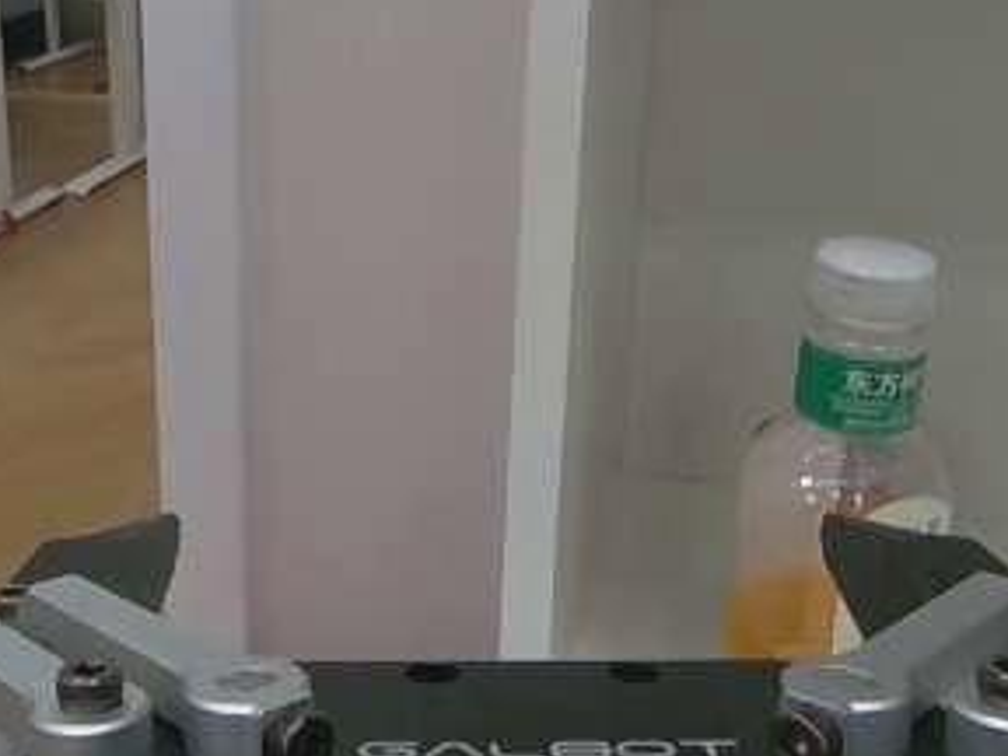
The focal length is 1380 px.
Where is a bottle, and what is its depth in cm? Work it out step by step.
Position in the image: (841, 449)
Edges: (750, 442), (934, 460)
Span in the image = √((934 − 750)² + (460 − 442)²) = 185 px
True span ≈ 6.1 cm
Depth = focal length × true span ÷ span in the image = 1380 × 6.1 ÷ 185 = 45.5 cm
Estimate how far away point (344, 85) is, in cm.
70.8
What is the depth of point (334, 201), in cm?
72.9
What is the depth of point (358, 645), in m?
0.821
